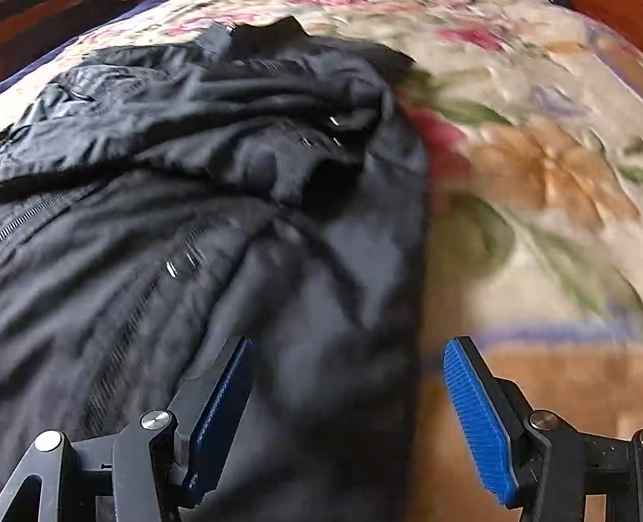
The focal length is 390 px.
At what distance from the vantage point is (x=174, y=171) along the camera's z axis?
228mm

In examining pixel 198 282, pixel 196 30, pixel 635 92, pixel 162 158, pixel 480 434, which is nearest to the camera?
pixel 480 434

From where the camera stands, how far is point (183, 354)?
0.142 m

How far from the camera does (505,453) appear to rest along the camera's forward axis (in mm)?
68

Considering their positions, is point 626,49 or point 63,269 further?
point 626,49

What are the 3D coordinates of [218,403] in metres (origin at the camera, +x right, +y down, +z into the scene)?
(-0.023, 0.032, 0.086)

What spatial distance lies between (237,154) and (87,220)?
9.3cm

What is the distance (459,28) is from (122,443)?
2.671ft

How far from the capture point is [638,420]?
0.395 feet

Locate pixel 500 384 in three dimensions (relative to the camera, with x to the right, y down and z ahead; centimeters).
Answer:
(4.3, 3.0, 8.9)

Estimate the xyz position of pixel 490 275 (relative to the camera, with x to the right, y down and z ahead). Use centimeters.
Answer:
(8.0, 0.7, 18.4)

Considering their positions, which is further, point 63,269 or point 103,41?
point 103,41

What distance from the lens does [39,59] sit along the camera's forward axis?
752 millimetres

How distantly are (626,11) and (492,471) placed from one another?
1318mm

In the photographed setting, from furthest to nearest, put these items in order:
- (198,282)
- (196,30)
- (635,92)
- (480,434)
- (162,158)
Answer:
(196,30)
(635,92)
(162,158)
(198,282)
(480,434)

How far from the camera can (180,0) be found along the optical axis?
1.068m

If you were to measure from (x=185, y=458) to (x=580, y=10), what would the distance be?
5.420ft

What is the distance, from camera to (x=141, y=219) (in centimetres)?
19.7

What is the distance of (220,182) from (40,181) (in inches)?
5.29

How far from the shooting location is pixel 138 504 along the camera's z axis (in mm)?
54

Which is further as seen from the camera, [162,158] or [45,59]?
[45,59]

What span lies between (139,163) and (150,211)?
50mm

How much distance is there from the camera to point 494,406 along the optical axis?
8.1cm
